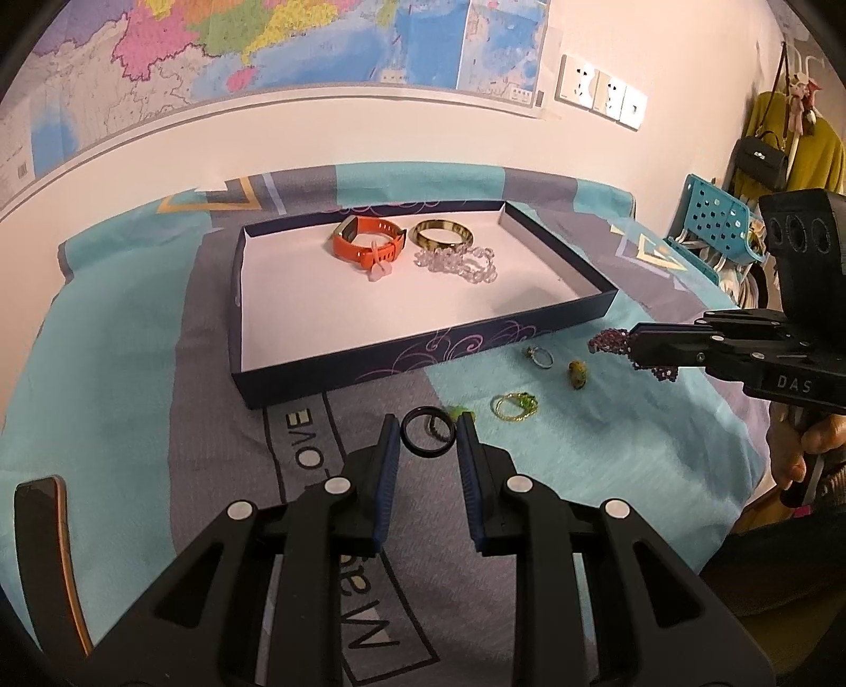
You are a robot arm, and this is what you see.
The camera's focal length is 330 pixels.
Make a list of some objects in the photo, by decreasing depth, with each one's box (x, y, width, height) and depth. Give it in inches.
- gold ring: [409, 219, 64, 32], 12.3 in
- orange smart band: [332, 216, 74, 54], 10.7 in
- silver ring: [525, 347, 29, 22], 8.8 in
- green brown bead: [568, 360, 20, 30], 8.0 in
- gold ring: [492, 392, 47, 30], 7.5 in

